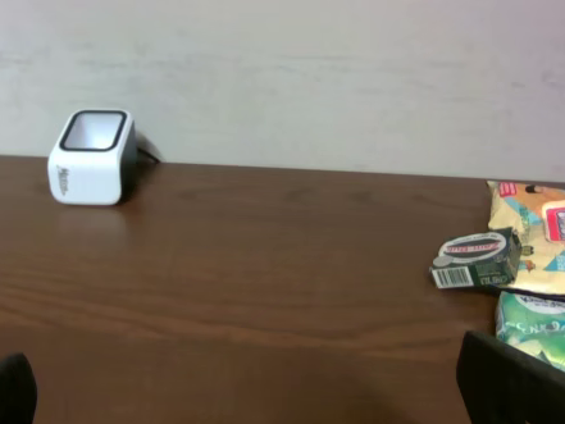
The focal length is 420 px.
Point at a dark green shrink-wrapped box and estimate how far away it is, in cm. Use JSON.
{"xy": [475, 261], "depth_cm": 34.5}
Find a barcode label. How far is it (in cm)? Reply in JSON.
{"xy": [452, 277], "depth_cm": 36.1}
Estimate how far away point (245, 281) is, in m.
0.39
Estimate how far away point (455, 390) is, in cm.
28.5
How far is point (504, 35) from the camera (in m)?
0.48
